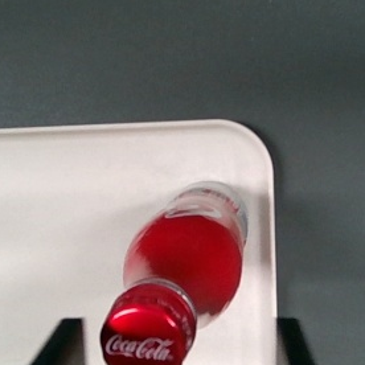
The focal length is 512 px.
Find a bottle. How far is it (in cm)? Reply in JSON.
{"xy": [172, 293], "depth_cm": 16.6}
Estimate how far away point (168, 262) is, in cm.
19.5
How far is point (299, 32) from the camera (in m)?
0.314
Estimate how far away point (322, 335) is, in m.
0.332
